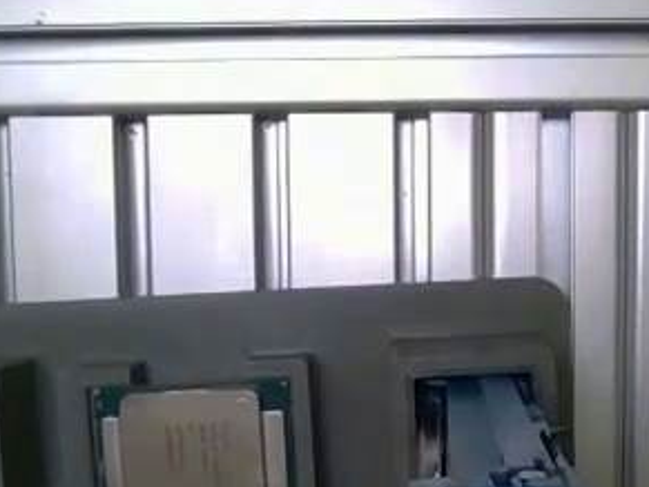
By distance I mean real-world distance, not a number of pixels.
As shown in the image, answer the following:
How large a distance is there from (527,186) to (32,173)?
0.454 ft

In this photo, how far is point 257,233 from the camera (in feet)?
0.82

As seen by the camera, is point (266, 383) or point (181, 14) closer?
point (266, 383)

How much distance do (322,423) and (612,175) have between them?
4.14 inches

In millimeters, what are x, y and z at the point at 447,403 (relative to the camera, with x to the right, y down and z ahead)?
(29, 38, 209)

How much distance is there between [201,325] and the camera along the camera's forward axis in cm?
24.3

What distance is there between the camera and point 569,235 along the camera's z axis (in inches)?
9.51

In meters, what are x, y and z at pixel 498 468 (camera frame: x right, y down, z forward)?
(0.031, 0.041, 0.156)

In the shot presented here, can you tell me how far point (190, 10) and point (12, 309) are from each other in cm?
9.6

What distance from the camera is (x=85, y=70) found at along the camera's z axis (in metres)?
0.26

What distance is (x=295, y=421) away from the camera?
9.05 inches

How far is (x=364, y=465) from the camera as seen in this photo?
239mm

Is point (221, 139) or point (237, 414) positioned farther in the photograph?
point (221, 139)

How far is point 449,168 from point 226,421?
0.298 feet

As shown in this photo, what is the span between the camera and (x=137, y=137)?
257 mm

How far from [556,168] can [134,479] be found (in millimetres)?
140

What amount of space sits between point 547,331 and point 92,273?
127mm

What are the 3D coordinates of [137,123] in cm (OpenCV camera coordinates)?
(-5.2, -3.3, 25.7)

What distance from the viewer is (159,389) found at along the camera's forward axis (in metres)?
0.23

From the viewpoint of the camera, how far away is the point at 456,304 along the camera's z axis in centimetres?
23.7

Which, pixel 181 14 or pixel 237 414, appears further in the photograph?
pixel 181 14
